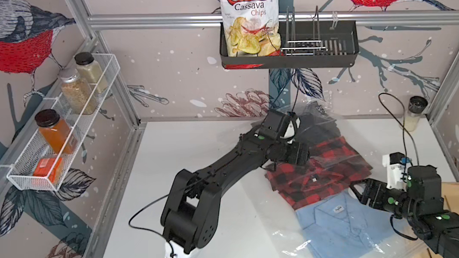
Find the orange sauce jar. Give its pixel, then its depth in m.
(53, 128), 0.672 m
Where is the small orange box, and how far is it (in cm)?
(45, 167), 68.4 cm
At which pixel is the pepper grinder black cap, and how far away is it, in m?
(417, 105), 1.116 m
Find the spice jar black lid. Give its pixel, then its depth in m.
(83, 58), 0.817 m
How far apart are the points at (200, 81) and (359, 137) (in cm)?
63.0
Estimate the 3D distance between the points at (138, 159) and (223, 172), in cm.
63.2
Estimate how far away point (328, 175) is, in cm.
102.8
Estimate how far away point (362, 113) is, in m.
1.27
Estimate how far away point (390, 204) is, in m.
0.73
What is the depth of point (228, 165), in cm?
63.9
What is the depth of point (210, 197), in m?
0.56
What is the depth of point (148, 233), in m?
0.58
